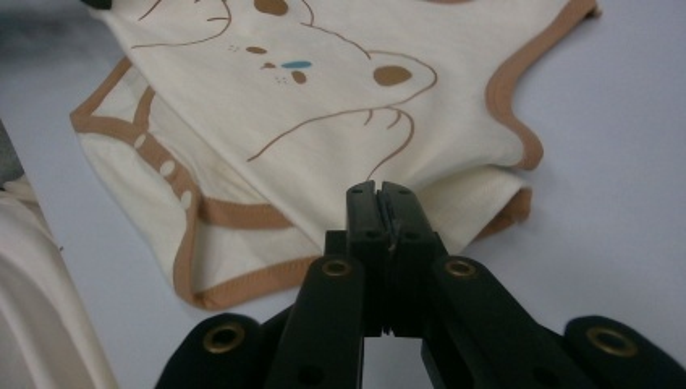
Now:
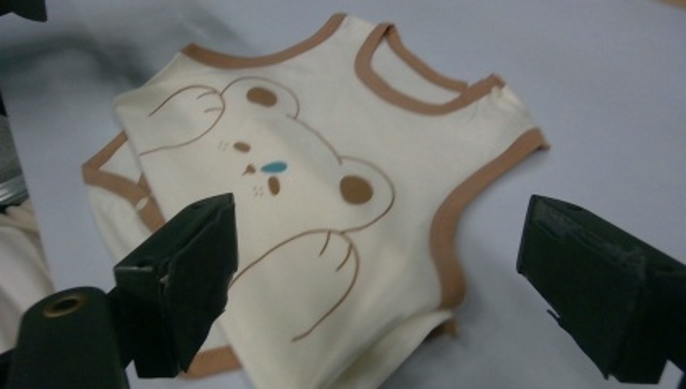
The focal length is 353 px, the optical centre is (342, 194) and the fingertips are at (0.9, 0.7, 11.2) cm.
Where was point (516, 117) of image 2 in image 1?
out of view
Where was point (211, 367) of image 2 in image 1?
[237, 295]
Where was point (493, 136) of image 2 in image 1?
[534, 13]
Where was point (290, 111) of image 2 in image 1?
[304, 18]
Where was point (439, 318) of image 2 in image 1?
[515, 183]
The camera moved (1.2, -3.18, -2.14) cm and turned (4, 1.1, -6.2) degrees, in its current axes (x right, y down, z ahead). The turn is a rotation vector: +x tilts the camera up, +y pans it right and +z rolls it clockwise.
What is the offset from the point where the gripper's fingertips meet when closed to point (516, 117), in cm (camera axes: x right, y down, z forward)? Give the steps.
Same point in image 1: out of view, so can't triangulate
Depth by eye ≈ 23.9 cm
Right of the camera = (x − centre x) × depth / focal length = (516 − 342) × 23.9 / 353 = 11.8 cm
Down from the camera = (y − centre y) × depth / focal length = (117 − 194) × 23.9 / 353 = -5.2 cm
Offset = (right, down, depth) − fingertips = (11.8, -5.2, 23.9) − (0.9, 0.7, 11.2) = (10.9, -5.9, 12.7) cm
Is that point where the fingertips would close? no
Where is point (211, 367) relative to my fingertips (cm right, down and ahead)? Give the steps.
Same point in image 1: (237, 295)
Lens distortion: small
Without the rotation = (237, 295) rotated by (-4, -1.1, 6.2) degrees = (215, 310)
Parallax in y = 310 − 367 = -57 px
Pixels from centre = 310 − 194 = 116 px
Depth = (focal length × move down − pixels from centre × move ahead) / parallax = (353 × (-3.18) − 116 × (-2.14)) / (-57) = (-1122.54 − (-248.24)) / (-57) = -874.3 / (-57) = 15.3 cm
Right of the camera = (x − centre x) × depth / focal length = (211 − 342) × 15.3 / 353 = -5.7 cm
Down from the camera = (y − centre y) × depth / focal length = (367 − 194) × 15.3 / 353 = 7.5 cm
Offset = (right, down, depth) − fingertips = (-5.7, 7.5, 15.3) − (0.9, 0.7, 11.2) = (-6.6, 6.8, 4.1) cm
Is that point where the fingertips would close? no
